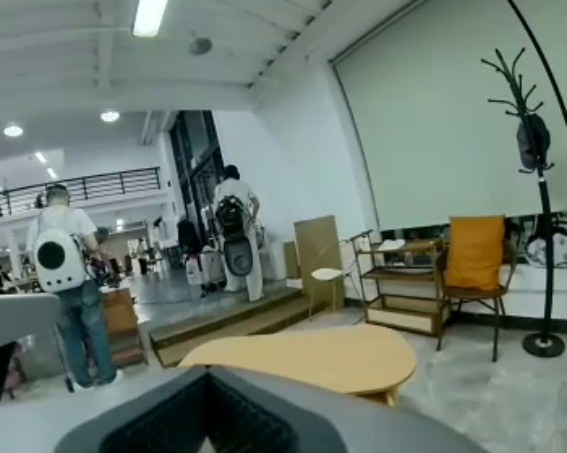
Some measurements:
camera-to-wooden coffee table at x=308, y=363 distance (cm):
93
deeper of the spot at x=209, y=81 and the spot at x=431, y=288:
spot at x=209, y=81
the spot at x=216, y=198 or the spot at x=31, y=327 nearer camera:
spot at x=31, y=327
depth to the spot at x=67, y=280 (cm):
117
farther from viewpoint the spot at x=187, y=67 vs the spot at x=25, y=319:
spot at x=187, y=67
